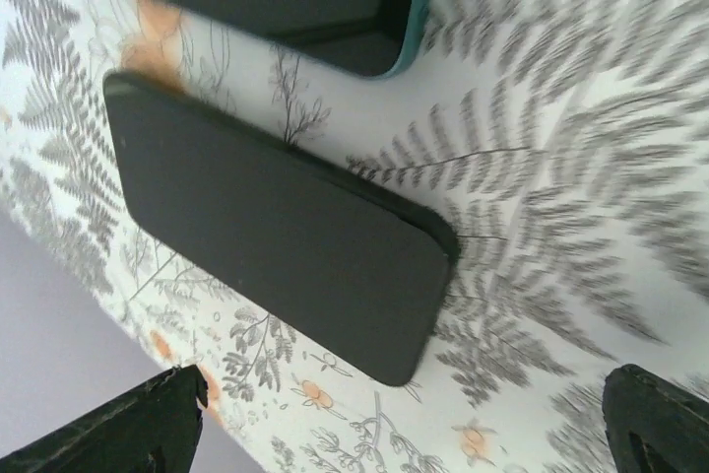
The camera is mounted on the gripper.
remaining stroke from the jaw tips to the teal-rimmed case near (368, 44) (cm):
4
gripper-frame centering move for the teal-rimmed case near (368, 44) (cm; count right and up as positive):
(-1, 7)
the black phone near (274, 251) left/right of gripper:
left
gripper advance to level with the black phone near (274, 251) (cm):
6
